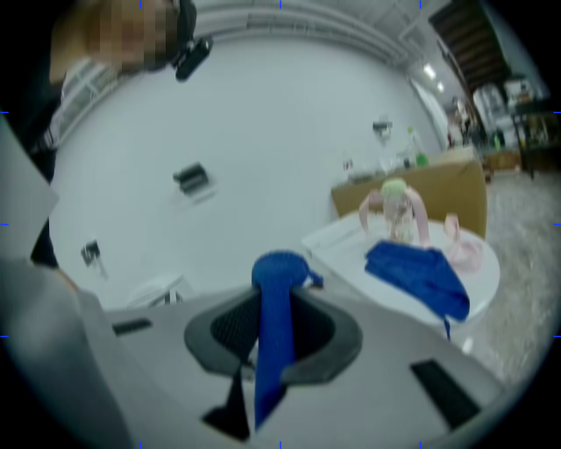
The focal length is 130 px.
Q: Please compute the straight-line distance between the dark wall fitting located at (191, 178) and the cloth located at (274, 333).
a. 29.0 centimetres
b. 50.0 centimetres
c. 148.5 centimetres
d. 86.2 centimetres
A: d
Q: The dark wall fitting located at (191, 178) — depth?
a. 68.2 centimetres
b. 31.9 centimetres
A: a
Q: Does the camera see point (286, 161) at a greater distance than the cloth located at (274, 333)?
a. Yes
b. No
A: a
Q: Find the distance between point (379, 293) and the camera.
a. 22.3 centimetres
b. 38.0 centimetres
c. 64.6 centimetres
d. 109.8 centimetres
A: a
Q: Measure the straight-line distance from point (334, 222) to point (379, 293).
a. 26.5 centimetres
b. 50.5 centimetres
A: b
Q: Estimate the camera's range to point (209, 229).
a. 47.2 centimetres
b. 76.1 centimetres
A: b
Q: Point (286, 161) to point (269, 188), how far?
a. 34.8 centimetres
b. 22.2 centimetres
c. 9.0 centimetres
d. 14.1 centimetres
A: b
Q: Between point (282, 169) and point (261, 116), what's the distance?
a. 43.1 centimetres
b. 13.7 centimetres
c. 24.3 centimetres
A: a
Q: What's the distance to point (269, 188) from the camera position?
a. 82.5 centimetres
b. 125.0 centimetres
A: a
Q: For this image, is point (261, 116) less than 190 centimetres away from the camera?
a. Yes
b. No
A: a
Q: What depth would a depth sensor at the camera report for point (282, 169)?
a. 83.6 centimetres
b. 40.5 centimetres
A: a
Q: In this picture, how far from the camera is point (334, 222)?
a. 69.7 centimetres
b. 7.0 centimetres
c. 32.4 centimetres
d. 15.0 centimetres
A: a
